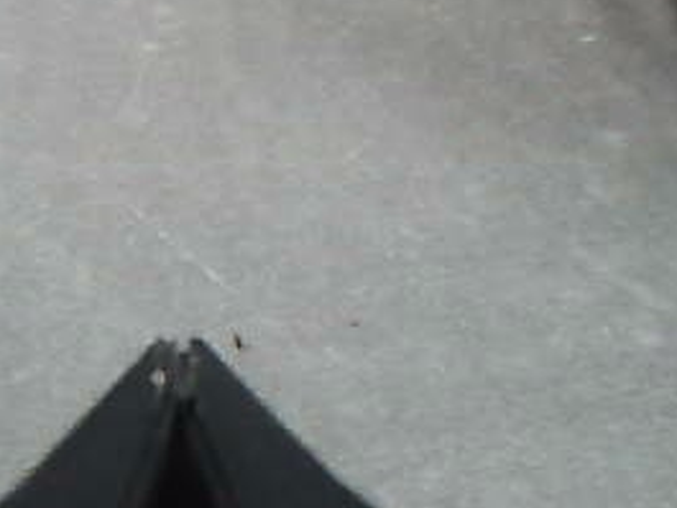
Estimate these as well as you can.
the surface at x=662, y=299 camera range ... 0.293 meters
the surface at x=213, y=192 z-depth ... 0.315 meters
the surface at x=430, y=473 z distance from camera ... 0.251 meters
Euclidean distance the surface at x=604, y=261 to the surface at x=29, y=228 ... 0.147 meters
the surface at x=604, y=261 depth from viewpoint ... 0.302 meters
the surface at x=489, y=297 depth estimate ... 0.291 meters
the surface at x=29, y=228 observed depth ... 0.300 meters
